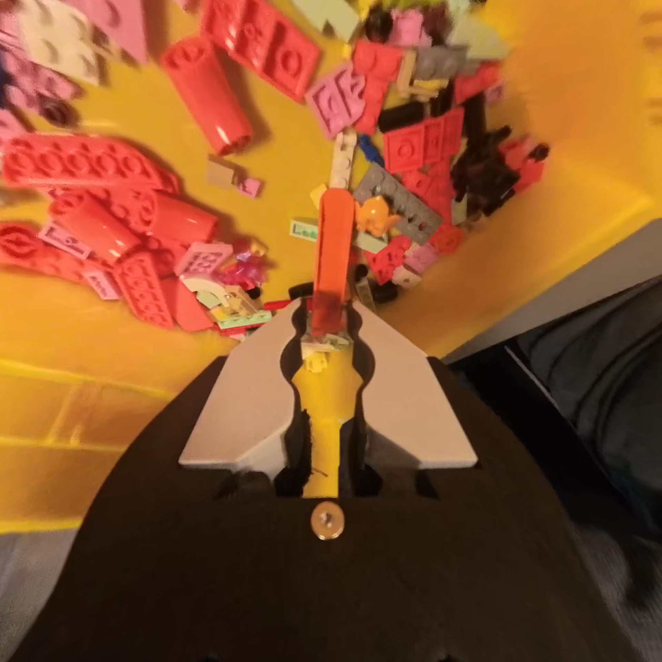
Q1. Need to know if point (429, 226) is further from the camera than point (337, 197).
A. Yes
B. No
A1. A

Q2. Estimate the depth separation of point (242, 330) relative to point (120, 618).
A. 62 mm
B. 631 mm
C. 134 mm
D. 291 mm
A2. C

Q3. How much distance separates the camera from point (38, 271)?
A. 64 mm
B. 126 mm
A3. B

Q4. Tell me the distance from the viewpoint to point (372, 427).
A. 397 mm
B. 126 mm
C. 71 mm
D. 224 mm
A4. C

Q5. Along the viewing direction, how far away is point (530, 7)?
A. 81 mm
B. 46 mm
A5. A

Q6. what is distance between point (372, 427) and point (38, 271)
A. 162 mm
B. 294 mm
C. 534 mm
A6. A

